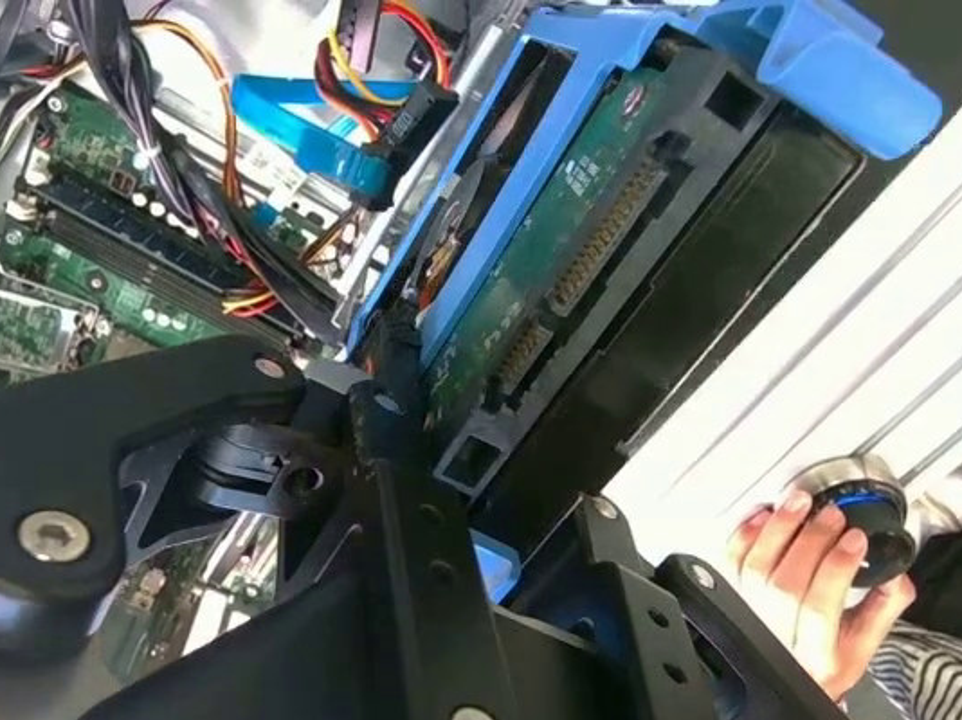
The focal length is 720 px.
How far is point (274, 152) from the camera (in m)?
0.292
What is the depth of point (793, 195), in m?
0.098
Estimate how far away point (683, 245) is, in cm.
10.4
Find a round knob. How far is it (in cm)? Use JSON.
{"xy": [860, 485], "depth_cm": 41.4}
